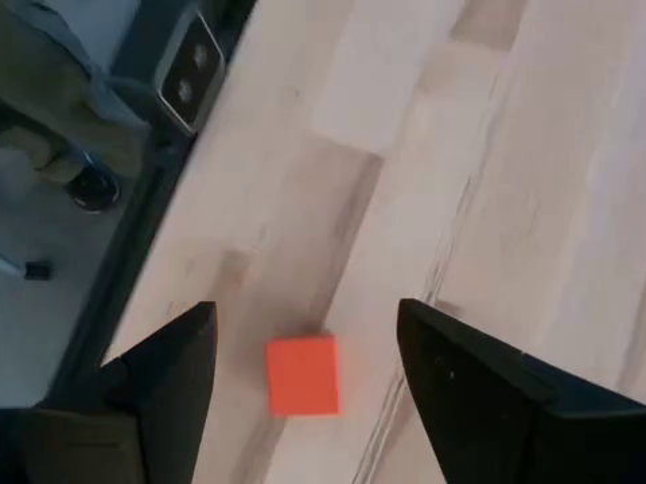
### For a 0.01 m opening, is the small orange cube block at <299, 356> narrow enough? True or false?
False

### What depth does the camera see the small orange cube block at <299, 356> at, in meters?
About 0.178 m

